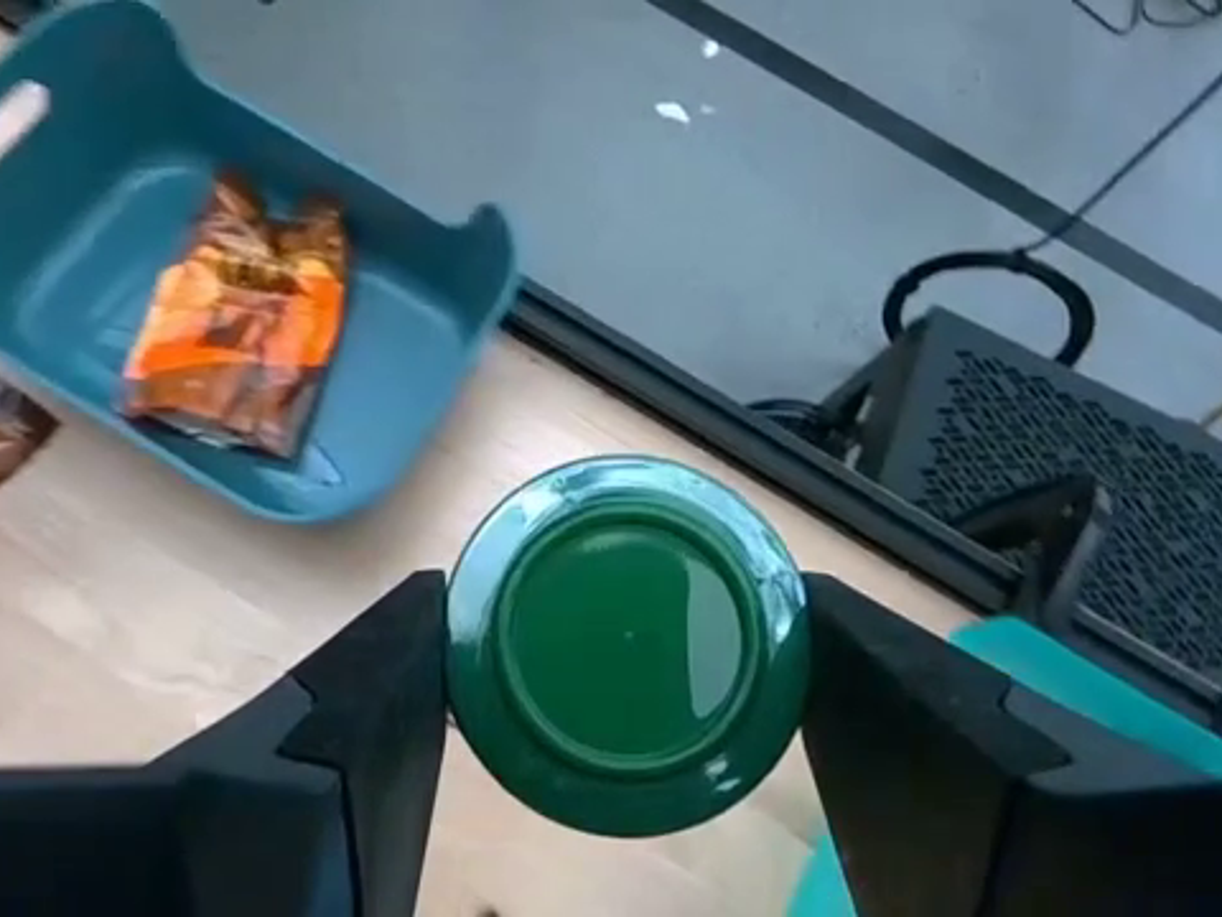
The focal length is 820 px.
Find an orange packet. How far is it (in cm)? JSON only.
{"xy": [238, 309], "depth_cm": 34.3}
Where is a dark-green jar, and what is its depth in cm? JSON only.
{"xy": [625, 645], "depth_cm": 9.3}
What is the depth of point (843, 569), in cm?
36.3
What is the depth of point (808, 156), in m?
1.50
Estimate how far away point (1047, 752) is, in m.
0.06
